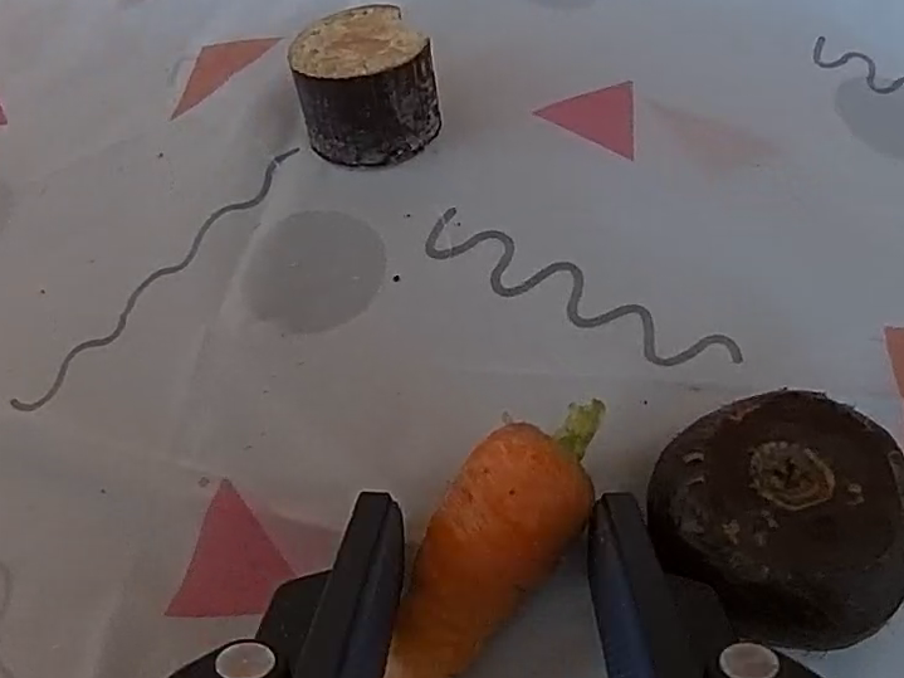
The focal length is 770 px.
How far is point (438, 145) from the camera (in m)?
0.18
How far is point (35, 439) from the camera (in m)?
0.14
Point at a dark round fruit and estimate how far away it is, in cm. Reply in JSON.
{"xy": [786, 501], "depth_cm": 10.5}
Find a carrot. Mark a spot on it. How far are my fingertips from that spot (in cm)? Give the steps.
Where the fingertips would meet: at (499, 521), depth ≈ 12.9 cm
Carrot: at (521, 496), depth ≈ 11.1 cm
Forward = object depth - fingertip depth = 11.1 - 12.9 = -1.8 cm
Right of the fingertips ≈ 0.3 cm
Down from the fingertips ≈ -0.9 cm
Distance = √(forward² + right² + down²) = √((-1.8)² + 0.3² + (-0.9)²) = 2.0 cm
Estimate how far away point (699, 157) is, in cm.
17.1
